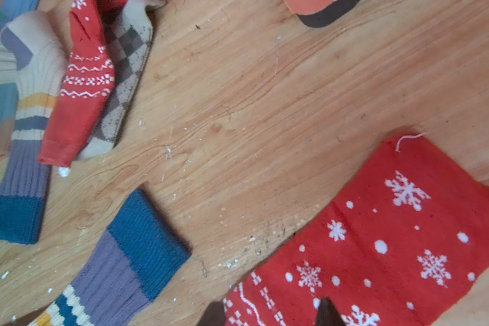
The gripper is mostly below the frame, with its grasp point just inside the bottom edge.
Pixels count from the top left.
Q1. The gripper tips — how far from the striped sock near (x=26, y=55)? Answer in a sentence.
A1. The Euclidean distance from the gripper fingertips to the striped sock near (x=26, y=55) is 15.3 in.

